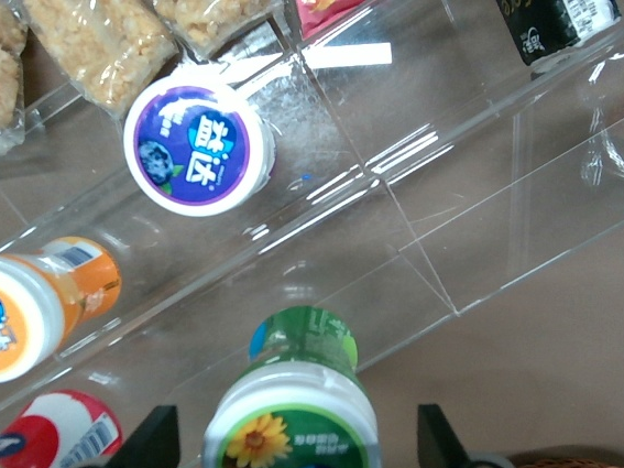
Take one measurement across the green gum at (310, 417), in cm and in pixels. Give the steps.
Real span ≈ 5.0 cm
Opposite edges: (212, 417), (375, 417)
Apparent span = 375 - 212 = 163 px
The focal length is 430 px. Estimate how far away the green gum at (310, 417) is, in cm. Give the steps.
Distance from the camera = focal length · real span / apparent span = 430 · 5.0 / 163 = 13.2 cm
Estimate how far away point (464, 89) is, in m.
0.321
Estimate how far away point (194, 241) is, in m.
0.342
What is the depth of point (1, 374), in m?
0.184
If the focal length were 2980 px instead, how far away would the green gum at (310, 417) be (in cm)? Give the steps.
Distance from the camera = focal length · real span / apparent span = 2980 · 5.0 / 163 = 91.4 cm
